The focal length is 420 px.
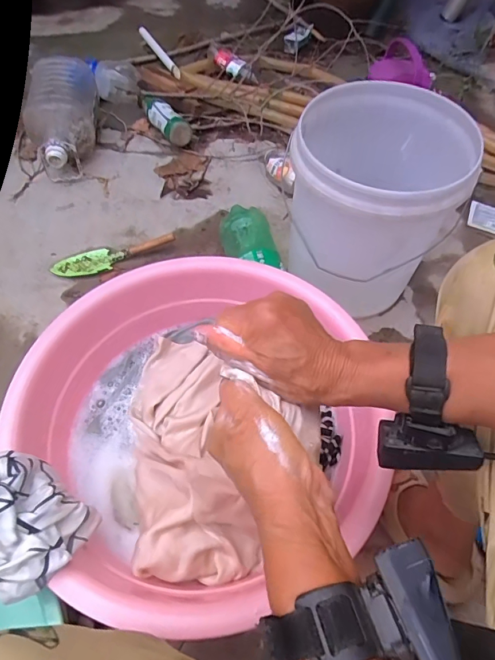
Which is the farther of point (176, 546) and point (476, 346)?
point (176, 546)

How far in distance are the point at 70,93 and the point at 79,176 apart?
18.0cm

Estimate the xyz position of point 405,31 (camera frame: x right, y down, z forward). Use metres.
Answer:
(0.537, -1.012, 1.436)

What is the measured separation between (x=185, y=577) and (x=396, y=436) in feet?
1.101

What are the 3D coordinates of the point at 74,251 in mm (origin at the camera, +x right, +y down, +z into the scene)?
(-374, -170, 916)

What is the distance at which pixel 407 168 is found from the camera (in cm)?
79.4

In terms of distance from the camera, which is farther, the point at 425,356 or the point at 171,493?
the point at 171,493

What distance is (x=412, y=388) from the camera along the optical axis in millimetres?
292

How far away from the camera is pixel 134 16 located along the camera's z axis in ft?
4.722

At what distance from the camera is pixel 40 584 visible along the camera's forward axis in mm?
416

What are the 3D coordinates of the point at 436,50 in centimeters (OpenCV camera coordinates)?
(63.0, -92.9, 140.8)

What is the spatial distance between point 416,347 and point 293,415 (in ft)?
0.336

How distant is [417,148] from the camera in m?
0.753

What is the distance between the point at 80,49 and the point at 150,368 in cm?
130.5

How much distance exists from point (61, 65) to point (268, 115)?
525 mm

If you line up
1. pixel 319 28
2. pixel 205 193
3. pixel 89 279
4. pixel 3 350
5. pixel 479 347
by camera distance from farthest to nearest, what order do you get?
pixel 319 28 > pixel 205 193 > pixel 89 279 > pixel 3 350 > pixel 479 347

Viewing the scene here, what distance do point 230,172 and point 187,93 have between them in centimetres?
28.6

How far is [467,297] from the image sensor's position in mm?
345

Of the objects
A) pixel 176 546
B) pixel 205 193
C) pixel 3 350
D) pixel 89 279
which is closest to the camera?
pixel 176 546

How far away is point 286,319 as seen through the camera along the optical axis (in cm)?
30.8

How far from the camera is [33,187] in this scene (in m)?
1.003

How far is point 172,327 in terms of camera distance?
0.723m

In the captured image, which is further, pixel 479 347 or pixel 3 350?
pixel 3 350
